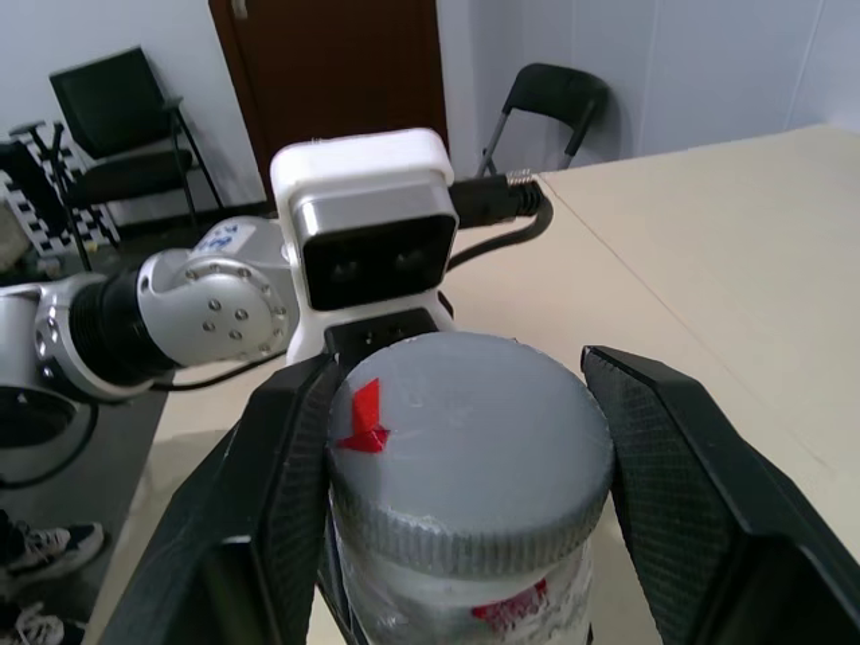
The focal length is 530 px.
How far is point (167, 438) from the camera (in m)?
0.350
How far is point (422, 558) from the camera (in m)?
0.069
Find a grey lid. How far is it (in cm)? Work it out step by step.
Location: (488, 480)
Opposite edges: (331, 454), (612, 454)
Size in the image = 612 − 331 = 281 px
Real size ≈ 4.2 cm
Depth = focal length × real size / size in the image = 530 × 4.2 / 281 = 7.9 cm
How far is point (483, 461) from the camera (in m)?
0.074
